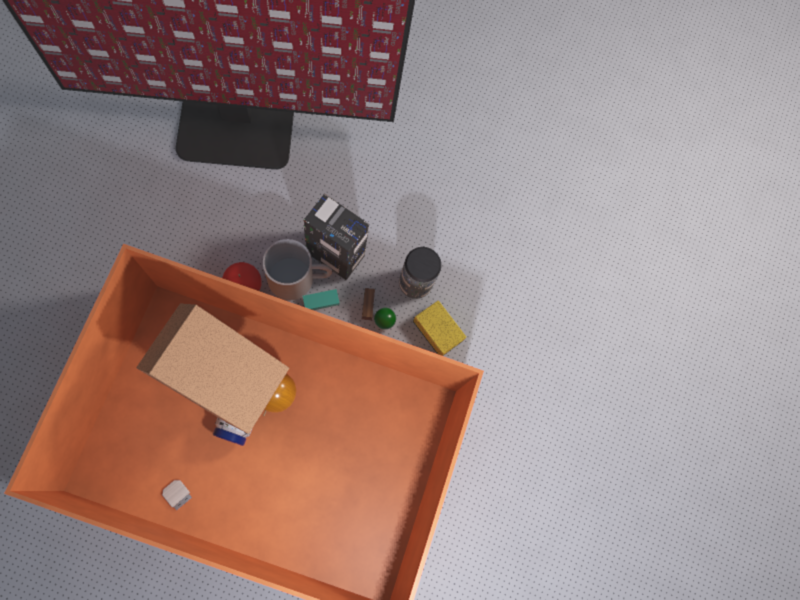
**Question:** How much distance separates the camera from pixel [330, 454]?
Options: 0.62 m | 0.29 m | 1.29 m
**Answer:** 1.29 m

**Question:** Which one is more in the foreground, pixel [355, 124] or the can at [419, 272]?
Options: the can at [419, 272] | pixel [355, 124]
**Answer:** the can at [419, 272]

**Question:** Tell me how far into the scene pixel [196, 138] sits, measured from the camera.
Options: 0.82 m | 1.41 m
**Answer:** 1.41 m

